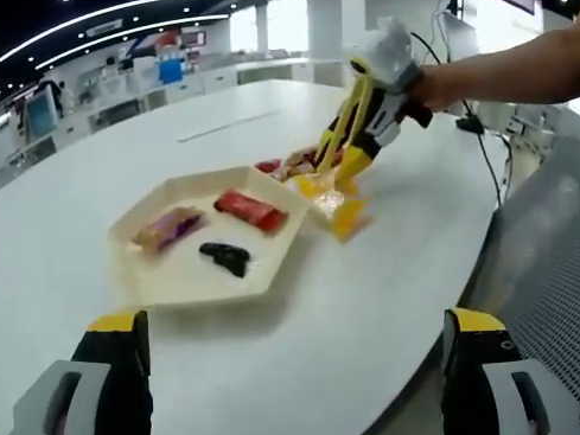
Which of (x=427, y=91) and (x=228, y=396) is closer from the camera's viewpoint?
(x=228, y=396)

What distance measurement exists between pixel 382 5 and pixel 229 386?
566.2 cm

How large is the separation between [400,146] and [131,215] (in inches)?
18.22

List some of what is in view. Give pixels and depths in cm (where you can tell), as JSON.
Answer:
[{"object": "bare forearm", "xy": [523, 63]}, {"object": "orange packets", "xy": [331, 208], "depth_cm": 26.7}]

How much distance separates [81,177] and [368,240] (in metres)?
0.607

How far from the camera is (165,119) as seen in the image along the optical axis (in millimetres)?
732

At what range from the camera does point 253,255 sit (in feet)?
0.769

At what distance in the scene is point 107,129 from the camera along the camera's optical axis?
0.775 meters

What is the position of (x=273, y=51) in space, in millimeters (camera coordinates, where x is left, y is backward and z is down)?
(345, -4146, -3244)

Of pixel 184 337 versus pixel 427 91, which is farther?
pixel 427 91

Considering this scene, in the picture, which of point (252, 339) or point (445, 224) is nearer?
point (252, 339)

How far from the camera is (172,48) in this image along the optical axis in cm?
424.9

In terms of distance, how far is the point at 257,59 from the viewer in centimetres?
396.7

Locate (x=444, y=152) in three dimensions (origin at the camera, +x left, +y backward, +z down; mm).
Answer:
(-309, -423, -128)

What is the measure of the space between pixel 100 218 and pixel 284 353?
32.4 cm

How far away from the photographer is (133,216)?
0.825ft

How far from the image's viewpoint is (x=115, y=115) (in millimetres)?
2496

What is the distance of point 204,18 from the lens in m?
4.468
